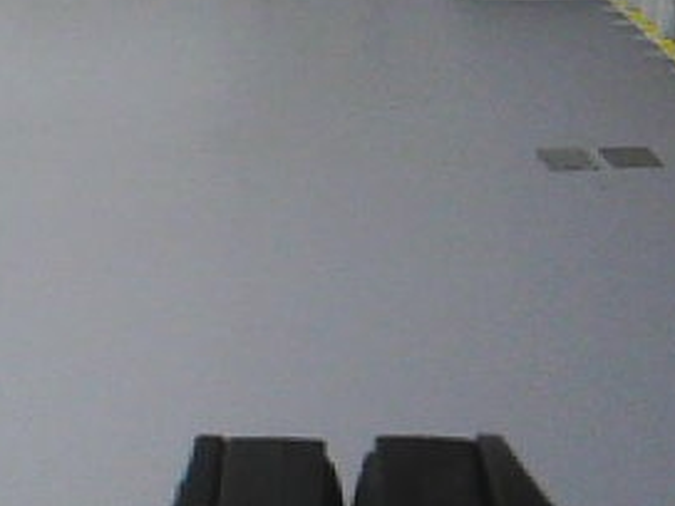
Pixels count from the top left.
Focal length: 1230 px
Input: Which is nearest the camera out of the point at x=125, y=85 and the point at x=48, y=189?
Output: The point at x=48, y=189.
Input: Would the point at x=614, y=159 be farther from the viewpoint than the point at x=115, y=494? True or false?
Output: True.
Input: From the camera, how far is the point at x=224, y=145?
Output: 8.6 ft.
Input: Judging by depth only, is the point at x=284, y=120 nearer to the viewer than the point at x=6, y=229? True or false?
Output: False.
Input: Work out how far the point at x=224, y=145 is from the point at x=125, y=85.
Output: 1.5 ft.
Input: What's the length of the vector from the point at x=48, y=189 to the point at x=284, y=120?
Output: 1.9 ft.
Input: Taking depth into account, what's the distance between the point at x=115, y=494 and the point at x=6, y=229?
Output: 2.7 ft.
